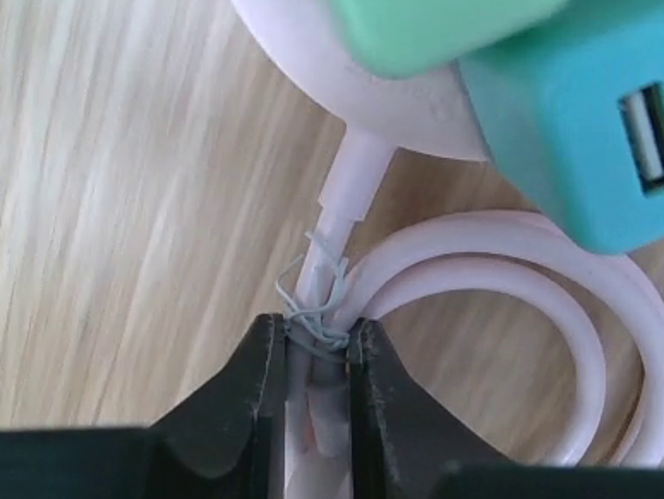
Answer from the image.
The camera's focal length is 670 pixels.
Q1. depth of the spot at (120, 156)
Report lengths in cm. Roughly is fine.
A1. 15

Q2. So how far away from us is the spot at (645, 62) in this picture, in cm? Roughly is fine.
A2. 7

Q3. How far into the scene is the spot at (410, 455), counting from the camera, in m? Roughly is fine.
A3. 0.07

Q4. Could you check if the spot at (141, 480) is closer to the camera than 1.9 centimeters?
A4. nope

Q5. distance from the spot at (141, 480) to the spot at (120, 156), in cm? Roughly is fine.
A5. 12

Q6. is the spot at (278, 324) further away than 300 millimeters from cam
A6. nope

